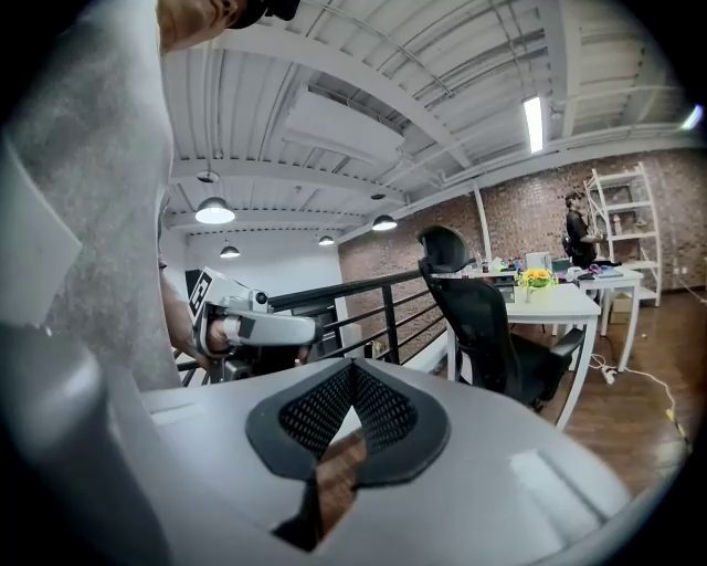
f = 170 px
> Give the depth of point (336, 262) relative to the camera. Give it in m.
6.91
> Depth estimate for point (346, 125), please. Give it in m.
1.44
> Find which of point (302, 232) and point (309, 152) lies farther from the camera.
point (302, 232)
> Assess if point (328, 275) is at a larger distance from the camera than point (384, 205).
Yes.
